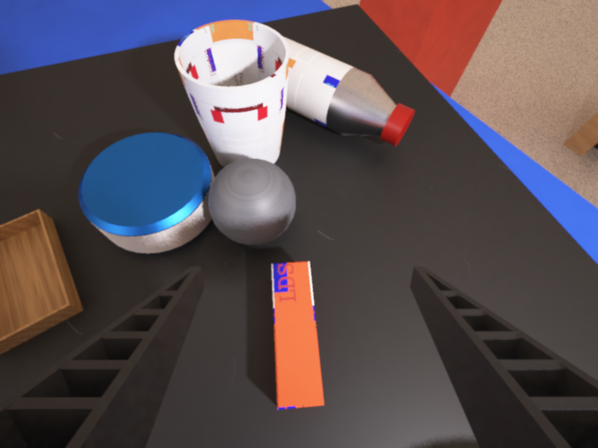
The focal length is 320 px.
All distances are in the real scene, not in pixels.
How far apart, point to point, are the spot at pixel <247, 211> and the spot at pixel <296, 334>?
about 73 mm
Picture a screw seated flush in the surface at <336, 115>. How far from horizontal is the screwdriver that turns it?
about 11 degrees
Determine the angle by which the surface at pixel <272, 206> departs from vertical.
about 41 degrees
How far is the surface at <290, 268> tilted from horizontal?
about 0 degrees
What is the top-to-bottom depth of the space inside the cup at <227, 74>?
about 83 mm
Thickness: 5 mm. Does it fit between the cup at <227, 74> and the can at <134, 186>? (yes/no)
yes
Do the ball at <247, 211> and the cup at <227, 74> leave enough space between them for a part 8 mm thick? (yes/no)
yes
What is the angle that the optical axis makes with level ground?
about 61 degrees
